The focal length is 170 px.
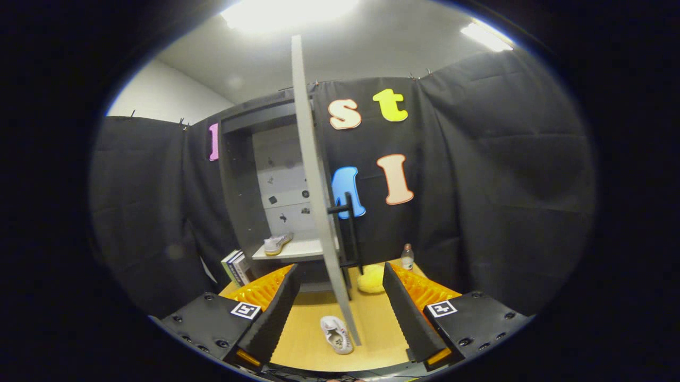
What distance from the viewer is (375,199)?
92.2 cm

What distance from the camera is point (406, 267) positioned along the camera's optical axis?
693mm

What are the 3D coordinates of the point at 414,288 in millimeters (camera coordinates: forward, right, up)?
(95, 47, -70)

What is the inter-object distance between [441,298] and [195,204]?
1.228 metres

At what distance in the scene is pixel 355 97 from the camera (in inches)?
33.60

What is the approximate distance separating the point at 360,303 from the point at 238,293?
0.679 metres

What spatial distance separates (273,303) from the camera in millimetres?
78

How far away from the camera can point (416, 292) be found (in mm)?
90

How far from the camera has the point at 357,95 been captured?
0.852 m

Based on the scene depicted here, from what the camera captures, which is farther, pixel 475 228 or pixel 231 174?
pixel 475 228

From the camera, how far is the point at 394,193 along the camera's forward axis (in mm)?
920

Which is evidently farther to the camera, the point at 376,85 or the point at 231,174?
the point at 376,85

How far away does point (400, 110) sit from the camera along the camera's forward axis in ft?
2.851

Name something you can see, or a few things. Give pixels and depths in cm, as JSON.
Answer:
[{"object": "desk", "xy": [372, 323], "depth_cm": 45.6}, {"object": "white shelf", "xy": [297, 249], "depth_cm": 60.7}]

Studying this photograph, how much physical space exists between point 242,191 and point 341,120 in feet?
2.153

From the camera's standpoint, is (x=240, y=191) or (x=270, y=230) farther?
(x=270, y=230)

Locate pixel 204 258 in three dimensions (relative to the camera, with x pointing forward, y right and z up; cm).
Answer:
(84.4, -97.0, -48.4)

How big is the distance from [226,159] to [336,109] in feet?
2.164
